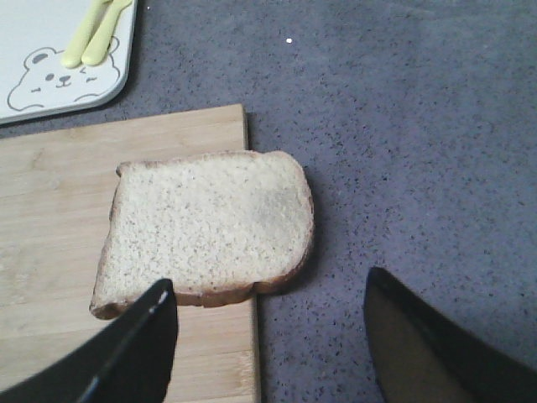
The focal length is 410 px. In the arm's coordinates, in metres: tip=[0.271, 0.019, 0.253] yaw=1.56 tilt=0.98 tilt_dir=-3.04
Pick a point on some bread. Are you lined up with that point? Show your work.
Bread: at (219, 222)
Where the gripper would land if lowered vertically: (320, 395)
Error right in the image ≈ -0.053 m
Error up in the image ≈ 0.098 m
Image right, in the arm's axes = (cos(yaw), sin(yaw)) = (cos(1.56), sin(1.56)) = (0.011, 1.000)
Image up, in the arm's axes = (-sin(yaw), cos(yaw)) = (-1.000, 0.011)
Move = error right × image right + error up × image up = -0.053 × (0.011, 1.000) + 0.098 × (-1.000, 0.011) = (-0.099, -0.052) m
New position = tip + move = (0.271, 0.019) + (-0.099, -0.052) = (0.172, -0.033) m
Length of the move = √((-0.099)² + (-0.052)²) = 0.112 m
Lined up (within 0.02 m)? 0.112 ≥ 0.02, so no
